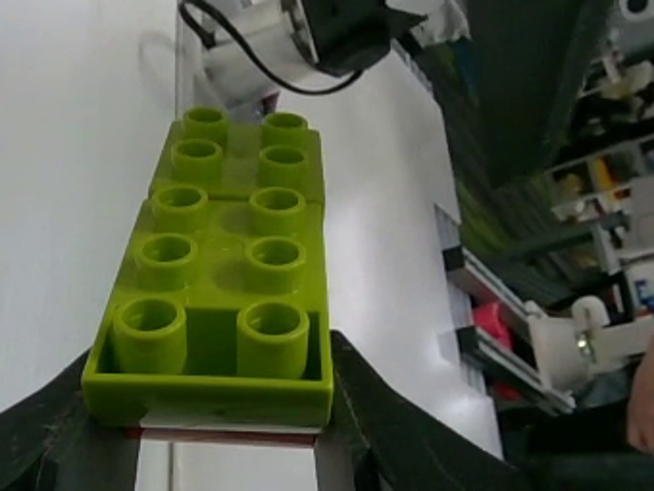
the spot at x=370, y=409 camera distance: 99 mm
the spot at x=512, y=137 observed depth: 127 mm
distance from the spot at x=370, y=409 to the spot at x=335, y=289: 560 mm
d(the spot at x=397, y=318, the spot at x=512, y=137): 650 mm
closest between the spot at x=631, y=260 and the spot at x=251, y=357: The spot at x=251, y=357
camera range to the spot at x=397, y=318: 770 mm
